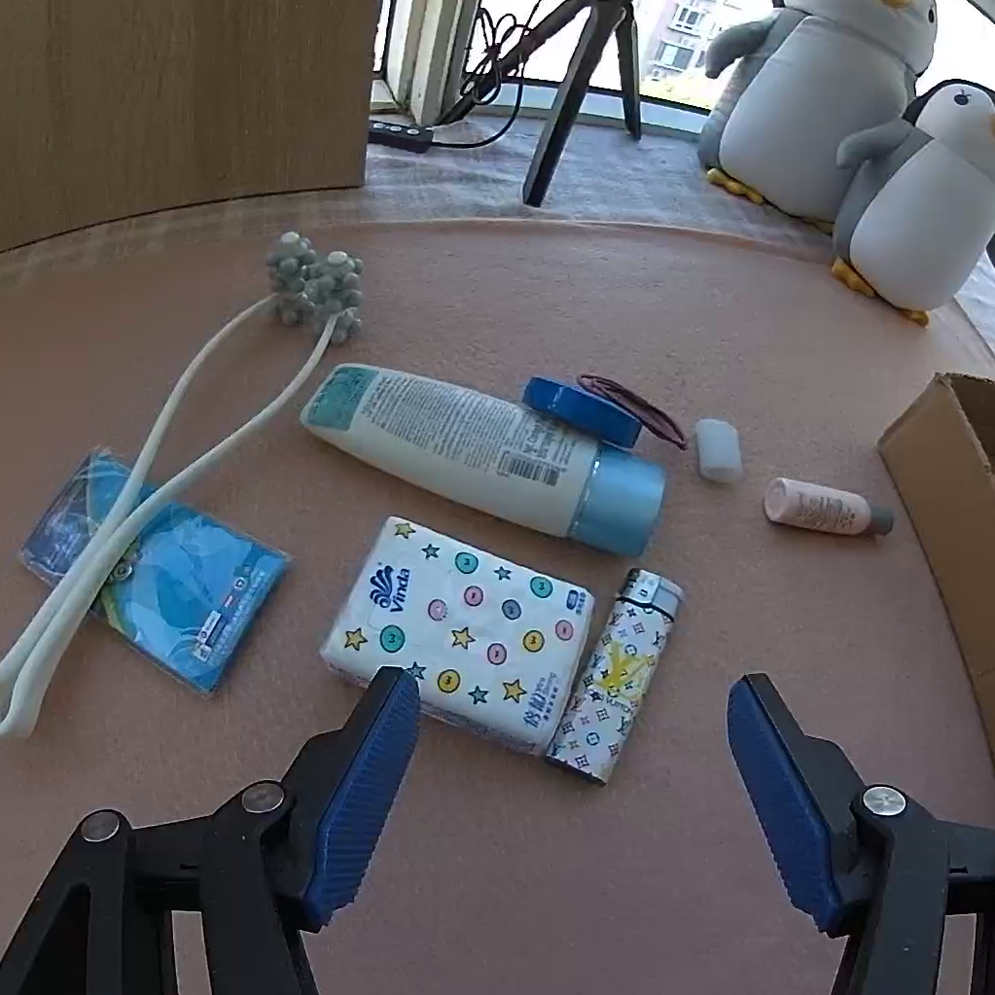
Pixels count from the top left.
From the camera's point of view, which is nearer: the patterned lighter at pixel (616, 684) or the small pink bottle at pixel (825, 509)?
patterned lighter
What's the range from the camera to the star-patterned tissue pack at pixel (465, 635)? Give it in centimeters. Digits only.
17.8
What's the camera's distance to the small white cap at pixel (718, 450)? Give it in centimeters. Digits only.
27.0
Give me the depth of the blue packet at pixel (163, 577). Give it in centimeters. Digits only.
17.7
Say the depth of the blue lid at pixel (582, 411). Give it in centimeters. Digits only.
22.4
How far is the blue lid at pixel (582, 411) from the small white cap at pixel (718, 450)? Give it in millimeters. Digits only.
79
